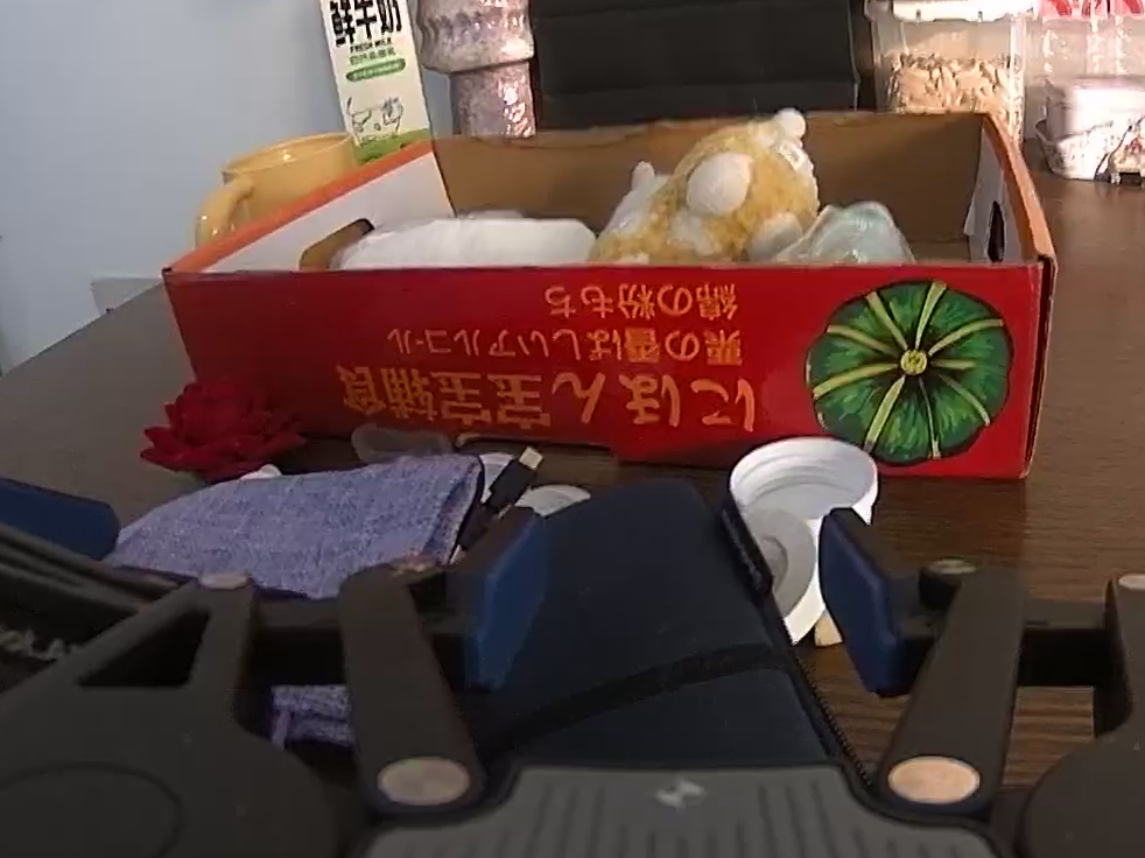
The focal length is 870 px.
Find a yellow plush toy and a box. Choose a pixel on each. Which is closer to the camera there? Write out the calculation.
Yellow plush toy: pixel (742, 194), depth ≈ 29.2 cm
Box: pixel (917, 363), depth ≈ 23.7 cm
Depths: 23.7 < 29.2
Closer to the camera: box
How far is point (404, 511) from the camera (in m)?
0.221
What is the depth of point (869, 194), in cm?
44.6
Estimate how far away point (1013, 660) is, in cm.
7.1
